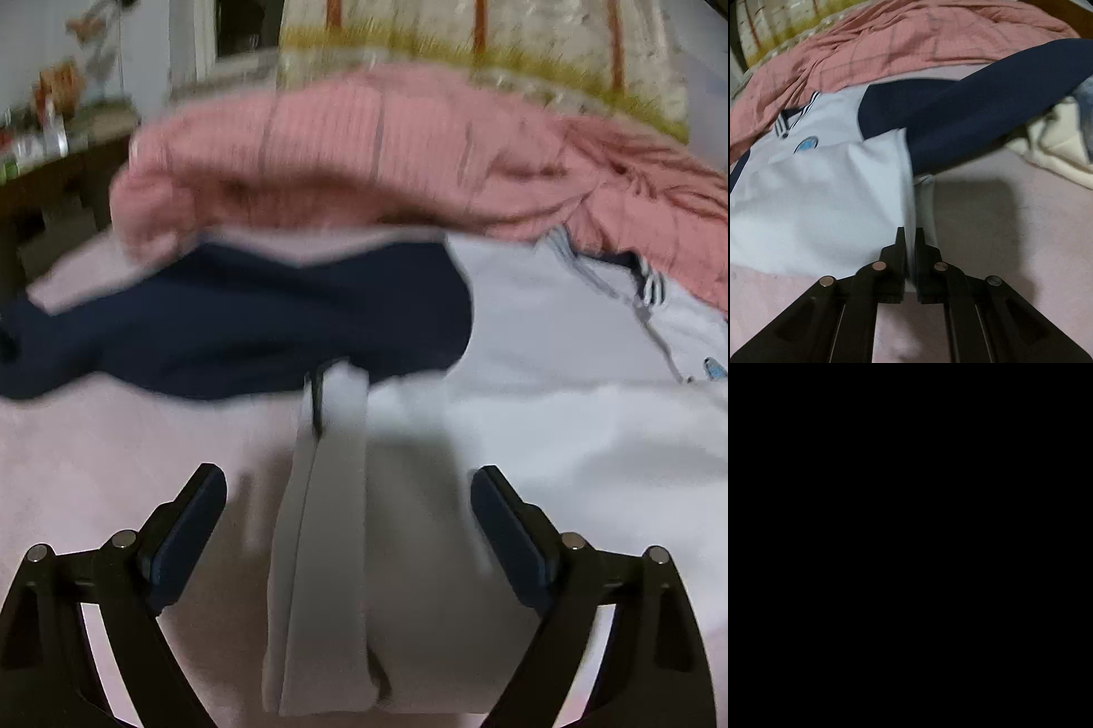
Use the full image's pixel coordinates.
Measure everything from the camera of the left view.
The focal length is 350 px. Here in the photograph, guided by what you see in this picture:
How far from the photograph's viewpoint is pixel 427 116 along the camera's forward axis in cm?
31.2

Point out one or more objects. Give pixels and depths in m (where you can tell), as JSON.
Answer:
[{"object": "white hem", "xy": [326, 561]}, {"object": "jacket", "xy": [601, 365], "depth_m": 0.211}, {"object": "pink checked quilt", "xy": [348, 151], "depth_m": 0.297}]

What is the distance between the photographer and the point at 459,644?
0.089 metres

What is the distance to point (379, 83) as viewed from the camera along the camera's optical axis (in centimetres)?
43.5

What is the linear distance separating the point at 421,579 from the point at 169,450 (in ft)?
0.437

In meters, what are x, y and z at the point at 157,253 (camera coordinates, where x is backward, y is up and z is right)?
(-0.345, 0.135, -0.245)

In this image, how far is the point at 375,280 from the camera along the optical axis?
254 mm

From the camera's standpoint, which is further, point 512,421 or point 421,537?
point 512,421

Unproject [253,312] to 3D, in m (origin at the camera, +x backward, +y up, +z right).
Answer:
(-0.191, 0.030, -0.064)

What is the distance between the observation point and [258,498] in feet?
0.443

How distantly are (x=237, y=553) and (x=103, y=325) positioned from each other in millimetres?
174

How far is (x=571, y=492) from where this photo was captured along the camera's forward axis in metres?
0.137

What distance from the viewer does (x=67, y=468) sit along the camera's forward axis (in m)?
0.130

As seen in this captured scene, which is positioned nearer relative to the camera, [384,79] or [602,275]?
[602,275]

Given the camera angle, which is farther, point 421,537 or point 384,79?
point 384,79

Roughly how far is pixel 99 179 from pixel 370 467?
4.550 feet

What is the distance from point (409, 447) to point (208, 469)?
0.091m

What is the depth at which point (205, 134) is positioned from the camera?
0.276 metres
